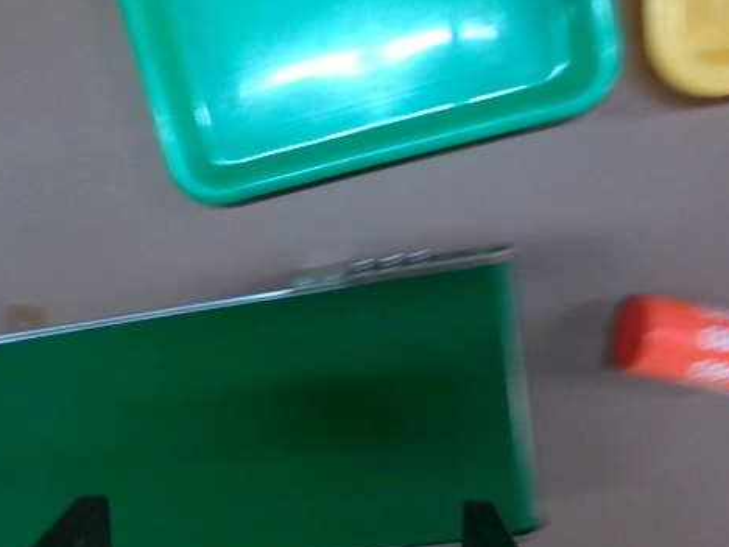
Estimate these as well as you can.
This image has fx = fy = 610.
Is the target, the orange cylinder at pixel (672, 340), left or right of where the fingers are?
Right
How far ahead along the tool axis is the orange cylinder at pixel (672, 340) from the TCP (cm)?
Roughly 16.6 cm
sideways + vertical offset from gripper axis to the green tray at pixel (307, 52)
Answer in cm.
Left: 0.1 cm, up: 17.9 cm
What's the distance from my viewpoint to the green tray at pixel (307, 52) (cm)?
Roughly 34.7 cm
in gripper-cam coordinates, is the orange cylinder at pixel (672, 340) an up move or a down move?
Up
